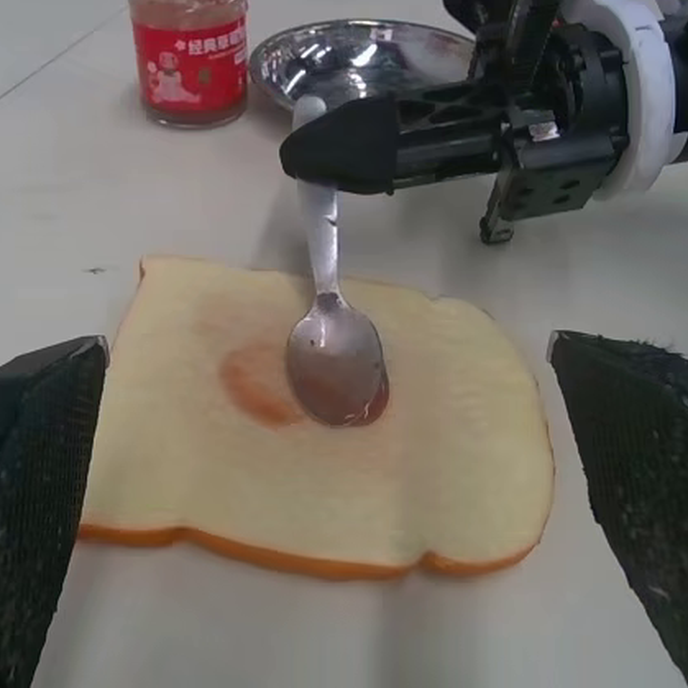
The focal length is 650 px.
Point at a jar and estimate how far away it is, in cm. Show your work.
Position in the image: (188, 2)
Edge pixels: (134, 34), (246, 30)
Span in the image = √((246 - 134)² + (34 - 30)²) = 112 px
Real span ≈ 5.5 cm
Distance = focal length × real span / span in the image = 650 × 5.5 / 112 = 31.9 cm
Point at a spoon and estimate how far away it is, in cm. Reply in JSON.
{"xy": [334, 355], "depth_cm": 19.6}
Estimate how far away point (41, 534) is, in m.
0.074
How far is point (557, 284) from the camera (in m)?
0.250
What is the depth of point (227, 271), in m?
0.235
